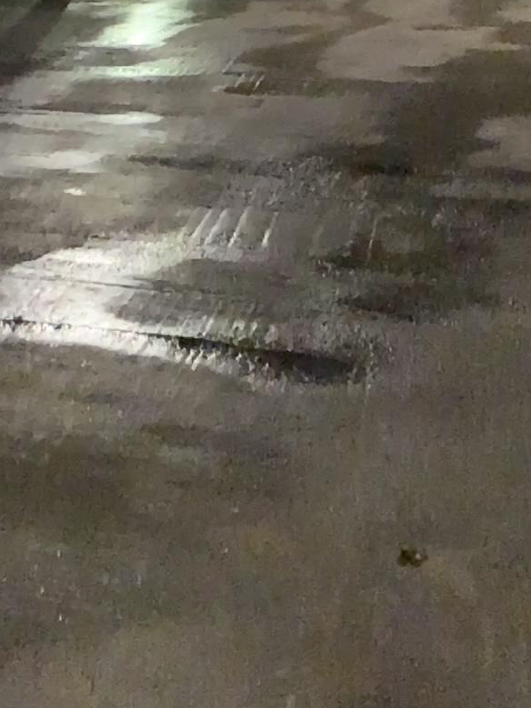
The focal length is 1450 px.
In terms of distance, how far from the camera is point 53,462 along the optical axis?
307 cm

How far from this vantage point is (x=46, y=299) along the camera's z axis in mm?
4058

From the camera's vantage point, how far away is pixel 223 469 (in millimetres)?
3070

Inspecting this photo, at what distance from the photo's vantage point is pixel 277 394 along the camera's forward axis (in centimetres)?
346

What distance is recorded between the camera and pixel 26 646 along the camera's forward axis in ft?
7.96

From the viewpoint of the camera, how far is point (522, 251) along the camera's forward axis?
15.0 ft

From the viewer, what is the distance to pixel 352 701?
2312 millimetres

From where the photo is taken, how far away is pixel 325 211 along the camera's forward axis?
4.95 metres

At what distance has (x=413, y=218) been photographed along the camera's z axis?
489cm

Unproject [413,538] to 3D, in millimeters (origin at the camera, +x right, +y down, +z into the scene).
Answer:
(274, 336, 2808)
